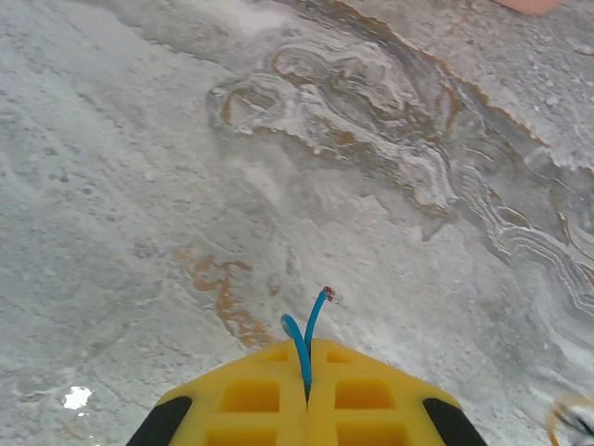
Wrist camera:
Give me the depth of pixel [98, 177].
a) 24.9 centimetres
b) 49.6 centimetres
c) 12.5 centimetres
c
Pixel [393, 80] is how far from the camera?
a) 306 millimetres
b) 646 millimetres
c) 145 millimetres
c
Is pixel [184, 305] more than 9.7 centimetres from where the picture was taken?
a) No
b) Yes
b
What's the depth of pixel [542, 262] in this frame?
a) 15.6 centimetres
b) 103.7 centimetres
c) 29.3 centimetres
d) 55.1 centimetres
a
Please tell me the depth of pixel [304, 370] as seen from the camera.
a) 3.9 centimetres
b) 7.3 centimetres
b
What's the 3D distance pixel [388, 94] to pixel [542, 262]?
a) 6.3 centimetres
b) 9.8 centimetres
b
